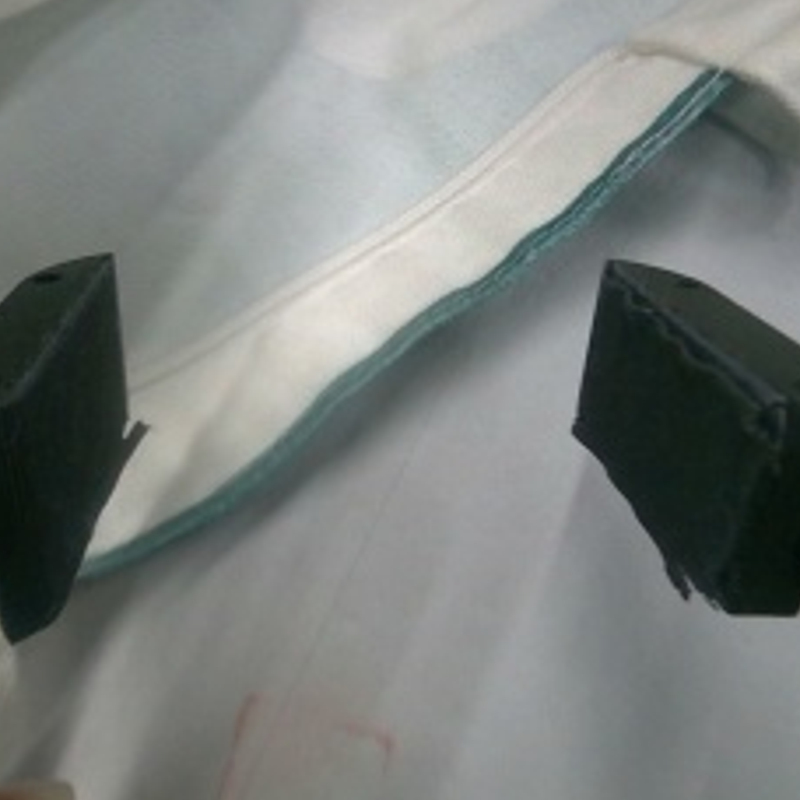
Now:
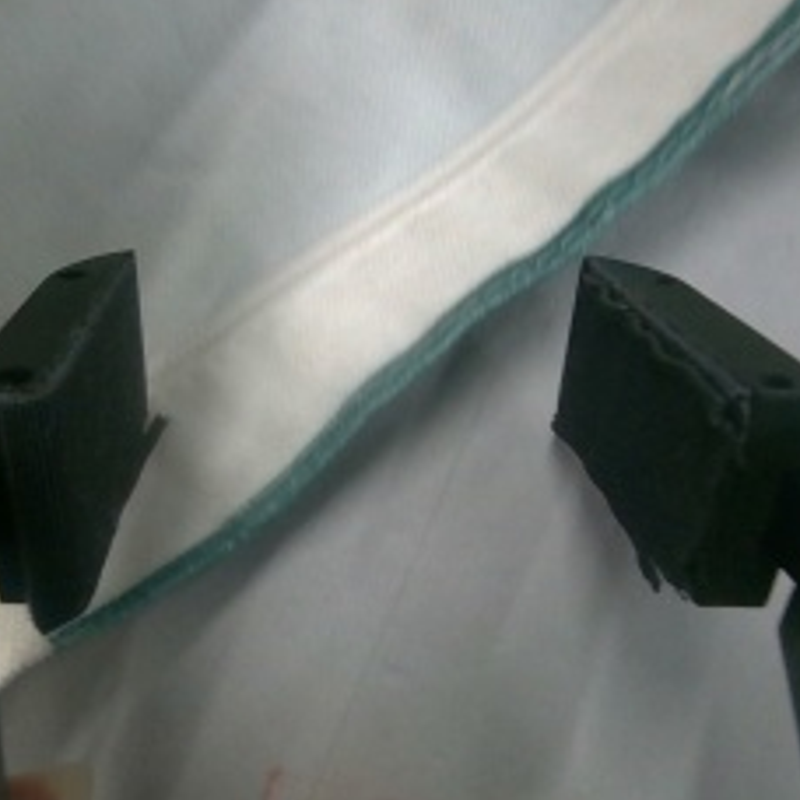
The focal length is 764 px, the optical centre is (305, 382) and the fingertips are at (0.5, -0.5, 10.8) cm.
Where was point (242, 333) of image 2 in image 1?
[235, 343]
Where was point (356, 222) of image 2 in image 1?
[334, 258]
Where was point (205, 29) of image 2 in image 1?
[218, 102]
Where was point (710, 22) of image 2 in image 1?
[616, 113]
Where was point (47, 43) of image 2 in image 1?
[85, 106]
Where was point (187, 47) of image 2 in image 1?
[203, 116]
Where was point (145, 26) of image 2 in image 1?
[166, 96]
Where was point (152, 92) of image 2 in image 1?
[173, 150]
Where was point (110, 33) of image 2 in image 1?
[137, 100]
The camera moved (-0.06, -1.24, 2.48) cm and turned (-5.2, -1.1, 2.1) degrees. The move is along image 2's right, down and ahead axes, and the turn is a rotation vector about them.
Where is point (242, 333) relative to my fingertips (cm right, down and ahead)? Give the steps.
In image 1: (235, 343)
Lens distortion: small
With the camera's turn undone = (235, 343) rotated by (5.2, 1.1, -2.1) degrees = (247, 275)
Disparity in y = 275 - 333 = -58 px
Pixels from centre = 275 - 382 = -107 px
Depth = (focal length * move down - pixels from centre * move ahead) / disparity = (764 * (-1.24) - (-107) * 2.48) / (-58) = (-947.36 - (-265.36)) / (-58) = -682 / (-58) = 11.8 cm
Right of the camera = (x - centre x) * depth / focal length = (242 - 305) * 11.8 / 764 = -1.0 cm
Down from the camera = (y - centre y) * depth / focal length = (333 - 382) * 11.8 / 764 = -0.8 cm
Offset = (right, down, depth) - fingertips = (-1.0, -0.8, 11.8) - (0.5, -0.5, 10.8) = (-1.5, -0.3, 1.0) cm
Would the fingertips close on that exact spot? maybe
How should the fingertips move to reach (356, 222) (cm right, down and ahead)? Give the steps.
In image 1: (334, 258)
Lens distortion: small
With the camera's turn undone = (334, 258) rotated by (5.2, 1.1, -2.1) degrees = (343, 184)
Disparity in y = 184 - 222 = -38 px
Pixels from centre = 184 - 382 = -198 px
Depth = (focal length * move down - pixels from centre * move ahead) / disparity = (764 * (-1.24) - (-198) * 2.48) / (-38) = (-947.36 - (-491.04)) / (-38) = -456.32 / (-38) = 12.0 cm
Right of the camera = (x - centre x) * depth / focal length = (356 - 305) * 12.0 / 764 = 0.8 cm
Down from the camera = (y - centre y) * depth / focal length = (222 - 382) * 12.0 / 764 = -2.5 cm
Offset = (right, down, depth) - fingertips = (0.8, -2.5, 12.0) - (0.5, -0.5, 10.8) = (0.3, -2.0, 1.2) cm
Would the fingertips close on that exact spot? no
